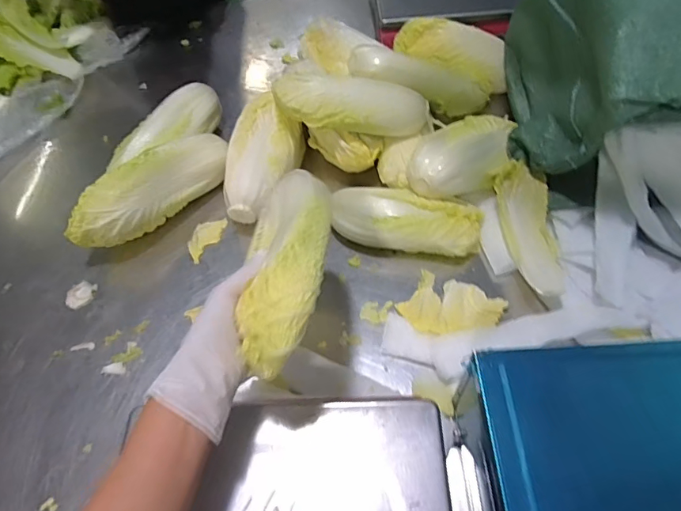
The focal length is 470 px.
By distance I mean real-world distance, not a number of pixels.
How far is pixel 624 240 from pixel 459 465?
346 mm

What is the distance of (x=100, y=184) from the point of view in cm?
62.9

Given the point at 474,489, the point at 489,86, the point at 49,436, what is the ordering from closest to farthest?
1. the point at 474,489
2. the point at 49,436
3. the point at 489,86

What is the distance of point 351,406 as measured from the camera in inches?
17.52

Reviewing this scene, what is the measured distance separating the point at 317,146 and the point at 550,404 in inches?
20.03

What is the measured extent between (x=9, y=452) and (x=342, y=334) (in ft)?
1.335

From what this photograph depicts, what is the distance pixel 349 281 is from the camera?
647 mm

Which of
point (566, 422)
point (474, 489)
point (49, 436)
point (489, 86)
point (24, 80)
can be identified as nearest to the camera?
point (566, 422)

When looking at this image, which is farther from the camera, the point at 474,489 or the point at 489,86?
the point at 489,86

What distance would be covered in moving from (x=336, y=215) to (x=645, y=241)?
0.412 metres

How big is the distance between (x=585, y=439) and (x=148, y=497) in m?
0.327

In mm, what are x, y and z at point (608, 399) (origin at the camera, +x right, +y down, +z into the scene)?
(217, 117, 379)

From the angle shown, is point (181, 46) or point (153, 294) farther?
point (181, 46)

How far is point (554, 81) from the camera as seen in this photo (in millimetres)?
683

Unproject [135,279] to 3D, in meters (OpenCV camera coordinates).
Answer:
(-0.289, 0.034, 0.659)

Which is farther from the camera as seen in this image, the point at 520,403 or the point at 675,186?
the point at 675,186

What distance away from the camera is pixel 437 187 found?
2.056 feet

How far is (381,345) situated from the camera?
589 millimetres

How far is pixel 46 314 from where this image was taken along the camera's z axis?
628 millimetres

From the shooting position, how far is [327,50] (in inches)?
31.36

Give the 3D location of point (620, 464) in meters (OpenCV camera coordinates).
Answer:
(0.213, 0.159, 0.356)

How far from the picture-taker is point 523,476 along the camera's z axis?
0.357 m

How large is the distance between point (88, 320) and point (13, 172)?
39.0cm
